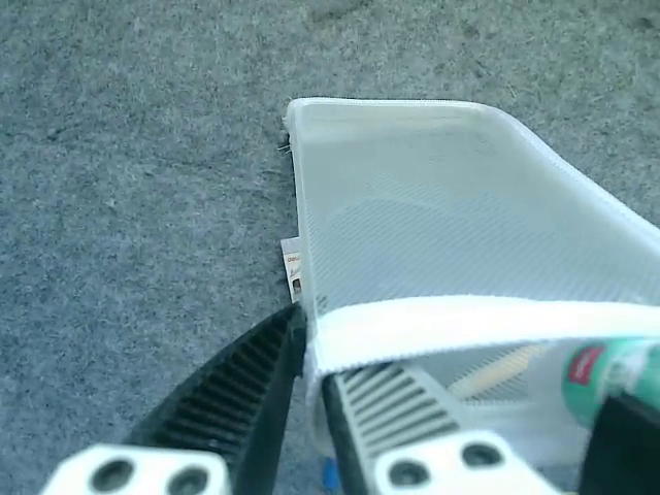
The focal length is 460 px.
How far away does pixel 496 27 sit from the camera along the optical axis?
0.918 feet

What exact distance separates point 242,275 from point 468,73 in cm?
18.1

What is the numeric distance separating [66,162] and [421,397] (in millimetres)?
277

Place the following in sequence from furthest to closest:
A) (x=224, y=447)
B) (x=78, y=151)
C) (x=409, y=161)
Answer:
(x=78, y=151)
(x=409, y=161)
(x=224, y=447)

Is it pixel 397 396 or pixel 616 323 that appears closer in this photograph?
pixel 397 396

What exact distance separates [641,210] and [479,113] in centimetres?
11.0

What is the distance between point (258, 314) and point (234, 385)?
0.596ft

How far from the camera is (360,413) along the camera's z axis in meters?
0.089

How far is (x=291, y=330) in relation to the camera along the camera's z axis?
0.391 feet

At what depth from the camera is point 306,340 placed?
121mm

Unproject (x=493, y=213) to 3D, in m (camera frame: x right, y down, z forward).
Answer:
(0.081, -0.017, 0.228)

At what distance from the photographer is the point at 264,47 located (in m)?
0.285

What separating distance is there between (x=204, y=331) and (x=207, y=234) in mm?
58

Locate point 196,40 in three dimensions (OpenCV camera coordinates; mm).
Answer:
(-81, -127, 287)

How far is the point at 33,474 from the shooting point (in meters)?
0.279

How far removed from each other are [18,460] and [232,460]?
280 mm

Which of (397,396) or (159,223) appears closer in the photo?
(397,396)

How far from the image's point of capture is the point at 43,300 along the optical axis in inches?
11.17

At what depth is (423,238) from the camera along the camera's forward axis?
226mm

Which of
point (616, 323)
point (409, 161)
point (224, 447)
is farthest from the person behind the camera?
point (409, 161)

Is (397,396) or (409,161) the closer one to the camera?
(397,396)

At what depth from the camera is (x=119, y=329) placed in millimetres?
281

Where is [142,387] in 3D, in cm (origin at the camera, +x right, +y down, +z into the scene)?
(-11.0, 8.3, 27.8)
